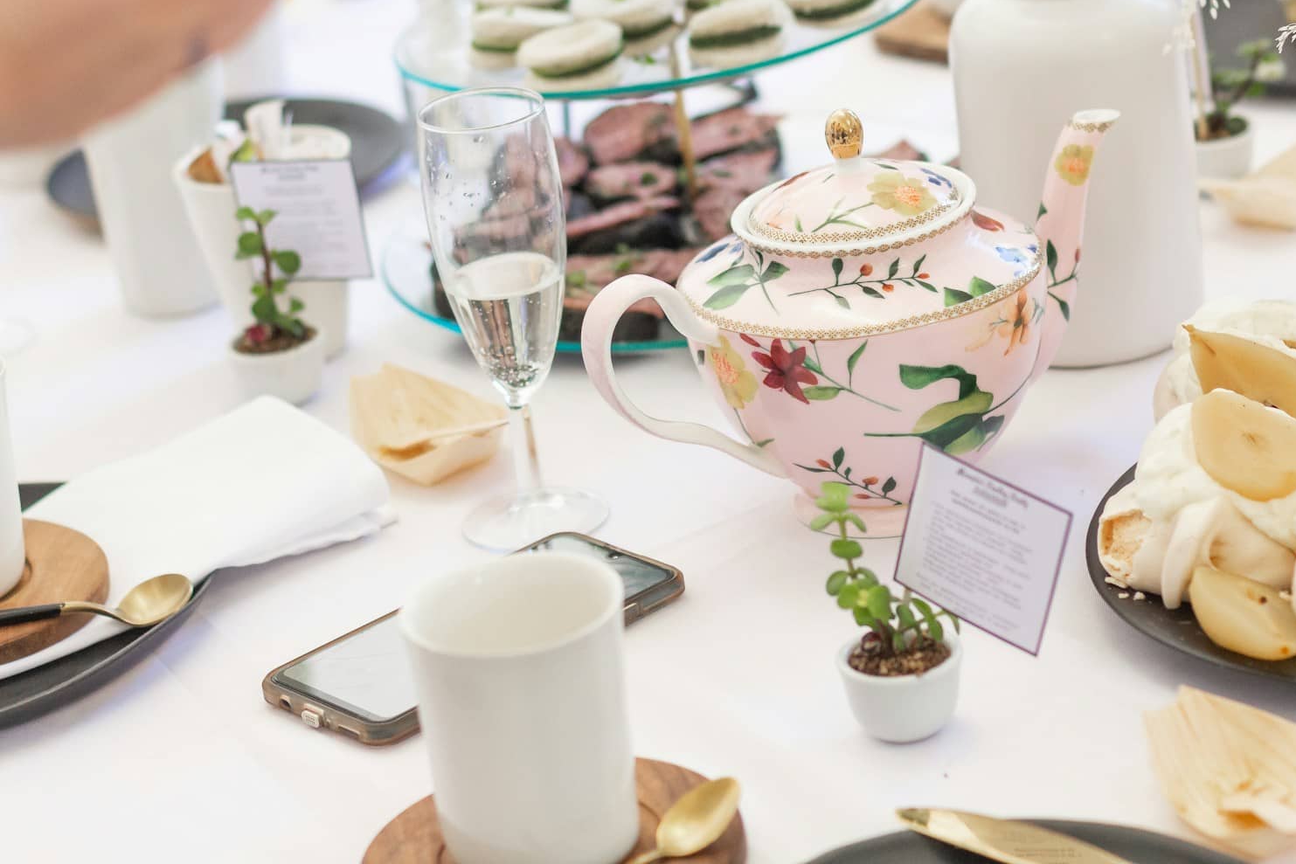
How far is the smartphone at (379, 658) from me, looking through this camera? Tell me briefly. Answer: 41.7 inches.
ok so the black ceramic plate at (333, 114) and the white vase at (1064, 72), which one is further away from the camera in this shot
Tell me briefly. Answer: The black ceramic plate is deeper.
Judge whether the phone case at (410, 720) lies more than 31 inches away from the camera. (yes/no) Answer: Yes.
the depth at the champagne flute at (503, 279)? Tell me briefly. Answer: Maybe 44.3 inches.
